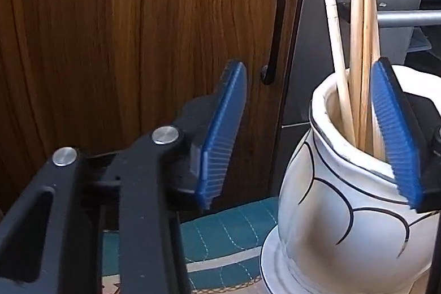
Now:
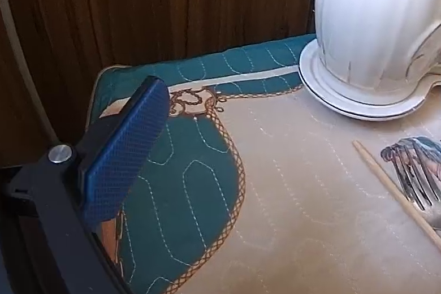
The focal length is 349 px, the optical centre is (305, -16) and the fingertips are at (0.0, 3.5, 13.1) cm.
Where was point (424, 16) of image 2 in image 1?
[417, 266]
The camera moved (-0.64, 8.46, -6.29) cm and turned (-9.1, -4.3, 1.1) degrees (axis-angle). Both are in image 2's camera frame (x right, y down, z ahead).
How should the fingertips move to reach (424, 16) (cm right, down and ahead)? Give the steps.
Same point in image 1: (417, 266)
Lens distortion: too large to triangulate
Depth ≈ 18.4 cm
Right of the camera ≈ 6.6 cm
Down from the camera ≈ 1.8 cm
Offset = (right, down, depth) - fingertips = (6.6, 1.8, 18.4) - (0.0, 3.5, 13.1) = (6.6, -1.7, 5.3) cm
Between the fingers? no
